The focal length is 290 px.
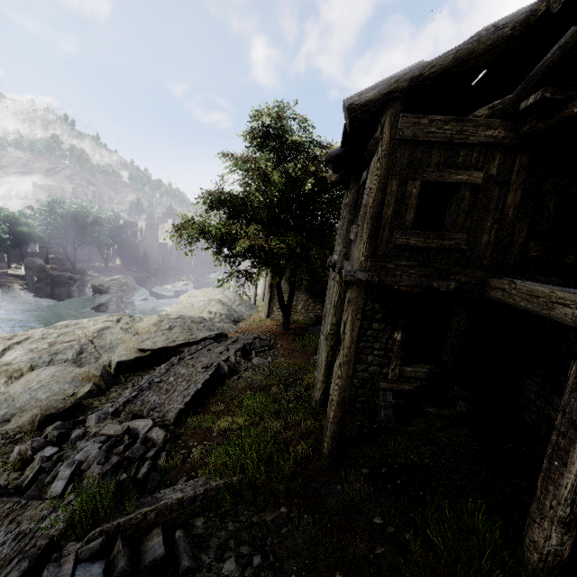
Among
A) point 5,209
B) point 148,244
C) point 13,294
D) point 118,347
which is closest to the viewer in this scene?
point 118,347

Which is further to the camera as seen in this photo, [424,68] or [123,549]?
[424,68]

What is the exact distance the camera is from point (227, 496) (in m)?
5.26

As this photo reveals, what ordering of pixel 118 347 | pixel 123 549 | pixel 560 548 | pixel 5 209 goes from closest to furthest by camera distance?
pixel 560 548 → pixel 123 549 → pixel 118 347 → pixel 5 209

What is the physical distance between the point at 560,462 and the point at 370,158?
6.06m

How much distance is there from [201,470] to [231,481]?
4.63ft

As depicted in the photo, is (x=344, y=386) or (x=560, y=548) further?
(x=344, y=386)

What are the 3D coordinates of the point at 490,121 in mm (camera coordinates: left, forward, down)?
(-3585, 5109, -2962)

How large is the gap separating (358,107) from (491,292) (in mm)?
4165

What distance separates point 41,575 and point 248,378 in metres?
7.79

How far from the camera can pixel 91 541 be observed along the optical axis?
4.41 m

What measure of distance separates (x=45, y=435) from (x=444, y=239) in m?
10.8

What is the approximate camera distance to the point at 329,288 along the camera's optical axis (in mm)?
10820

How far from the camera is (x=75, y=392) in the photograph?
1045 centimetres

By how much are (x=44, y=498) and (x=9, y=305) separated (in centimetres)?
3386

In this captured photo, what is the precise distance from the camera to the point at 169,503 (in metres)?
5.04

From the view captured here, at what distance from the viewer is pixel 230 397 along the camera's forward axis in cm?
1002

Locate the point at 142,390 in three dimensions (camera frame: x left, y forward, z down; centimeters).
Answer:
(479, 950, 337)

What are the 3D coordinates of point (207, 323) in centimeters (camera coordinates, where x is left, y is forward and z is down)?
(548, 1958, 236)

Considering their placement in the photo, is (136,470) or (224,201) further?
(224,201)

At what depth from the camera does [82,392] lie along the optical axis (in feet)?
33.3

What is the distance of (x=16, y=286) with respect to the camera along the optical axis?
35312mm

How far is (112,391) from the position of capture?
10703 millimetres
